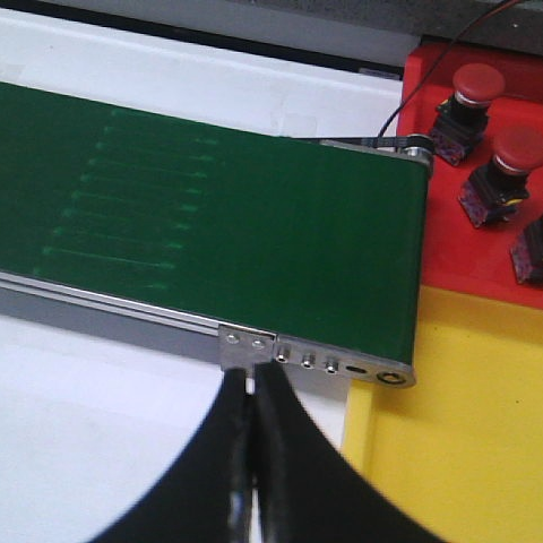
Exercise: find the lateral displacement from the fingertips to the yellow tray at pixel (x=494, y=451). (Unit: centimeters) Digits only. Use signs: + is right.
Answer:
14.8
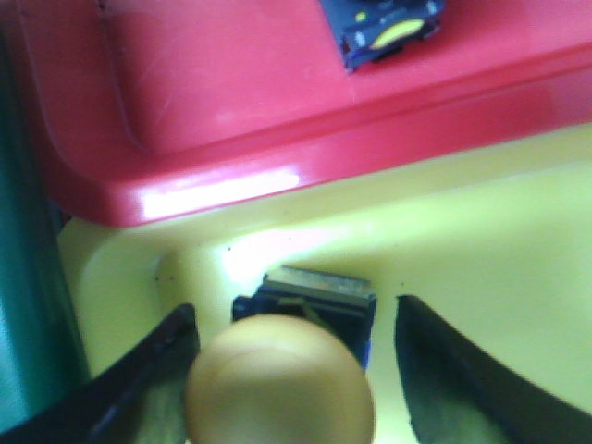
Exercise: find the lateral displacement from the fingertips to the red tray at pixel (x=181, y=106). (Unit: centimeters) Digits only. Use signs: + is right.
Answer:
-4.4
